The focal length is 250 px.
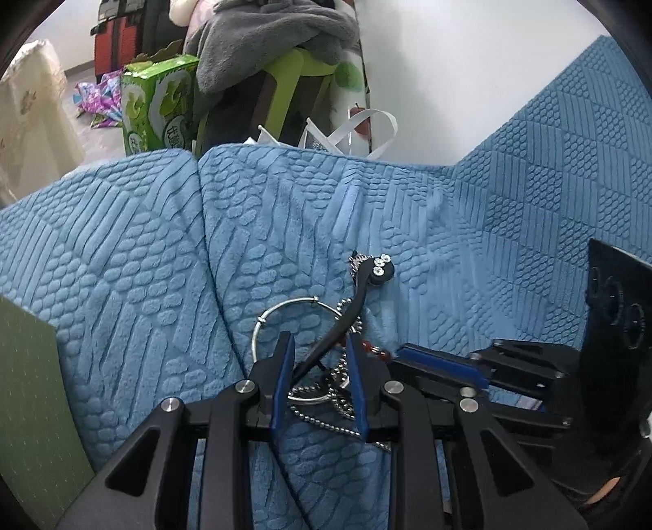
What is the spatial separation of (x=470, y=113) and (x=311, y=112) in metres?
0.436

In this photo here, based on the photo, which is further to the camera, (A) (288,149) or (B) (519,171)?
(B) (519,171)

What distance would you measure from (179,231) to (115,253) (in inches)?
1.92

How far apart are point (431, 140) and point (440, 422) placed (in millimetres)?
550

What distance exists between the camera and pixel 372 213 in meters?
0.228

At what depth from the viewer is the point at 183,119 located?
517 millimetres

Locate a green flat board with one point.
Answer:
(32, 400)

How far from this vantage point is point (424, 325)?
194 mm

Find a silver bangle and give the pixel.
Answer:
(260, 325)

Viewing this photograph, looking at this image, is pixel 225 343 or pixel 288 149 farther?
pixel 288 149

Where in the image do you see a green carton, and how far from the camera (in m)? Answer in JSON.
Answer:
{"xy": [159, 106], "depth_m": 0.394}

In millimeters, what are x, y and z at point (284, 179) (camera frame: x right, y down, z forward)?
(-30, -76, 189)

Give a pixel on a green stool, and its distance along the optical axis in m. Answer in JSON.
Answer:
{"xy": [288, 76], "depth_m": 0.382}

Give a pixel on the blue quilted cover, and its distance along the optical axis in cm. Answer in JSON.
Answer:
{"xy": [509, 245], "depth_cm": 29.2}

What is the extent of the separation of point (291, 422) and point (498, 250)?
1.143ft

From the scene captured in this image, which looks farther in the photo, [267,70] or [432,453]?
[267,70]

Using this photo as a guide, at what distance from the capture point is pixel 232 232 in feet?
0.518

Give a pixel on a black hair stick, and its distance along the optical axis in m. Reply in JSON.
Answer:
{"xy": [358, 303], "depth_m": 0.154}

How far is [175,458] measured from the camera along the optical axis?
47mm

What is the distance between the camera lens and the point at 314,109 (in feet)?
1.986

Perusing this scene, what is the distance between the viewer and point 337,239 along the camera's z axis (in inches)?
7.59

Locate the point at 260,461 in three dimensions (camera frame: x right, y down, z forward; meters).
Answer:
(-0.033, 0.100, 0.104)

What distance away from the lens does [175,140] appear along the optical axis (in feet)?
1.788
